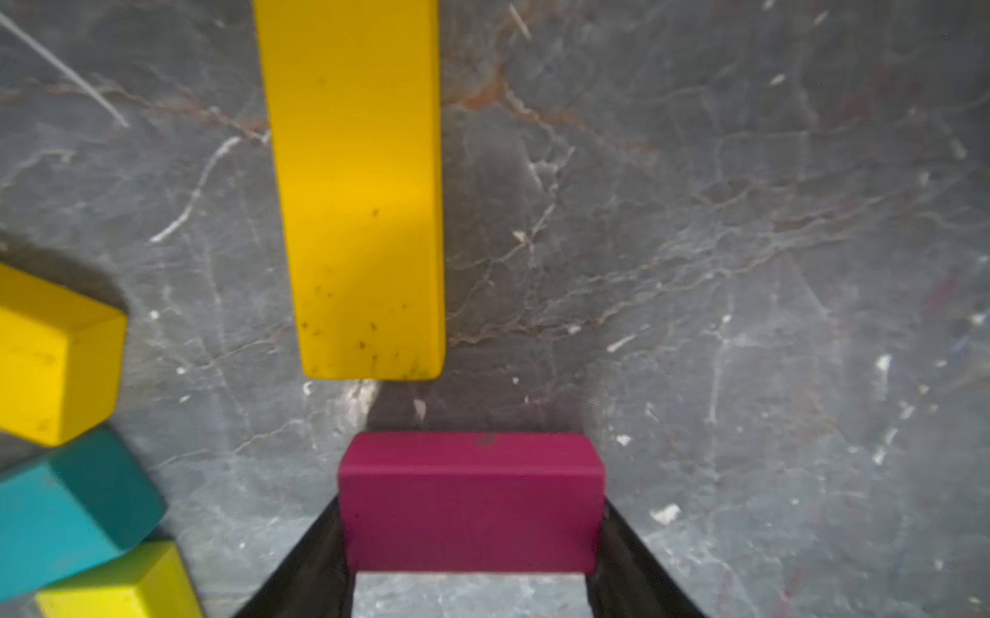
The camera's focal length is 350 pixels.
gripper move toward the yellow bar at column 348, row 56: 2 cm left, 10 cm up, 1 cm forward
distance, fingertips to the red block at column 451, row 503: 2 cm
